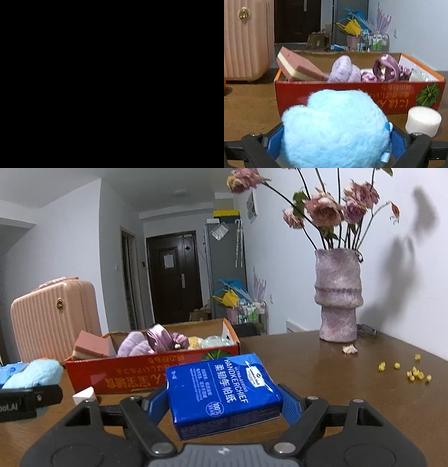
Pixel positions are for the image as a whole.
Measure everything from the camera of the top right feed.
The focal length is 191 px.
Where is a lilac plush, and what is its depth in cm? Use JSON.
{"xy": [345, 69], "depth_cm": 36.3}
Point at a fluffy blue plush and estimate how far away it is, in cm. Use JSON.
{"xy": [336, 134], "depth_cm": 11.5}
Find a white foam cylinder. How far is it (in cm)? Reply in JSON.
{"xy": [423, 120], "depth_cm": 27.9}
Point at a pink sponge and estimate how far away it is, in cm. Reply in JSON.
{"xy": [297, 67], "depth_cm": 30.2}
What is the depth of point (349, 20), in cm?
271.6
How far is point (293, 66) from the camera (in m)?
0.308
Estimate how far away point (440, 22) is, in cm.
108.0
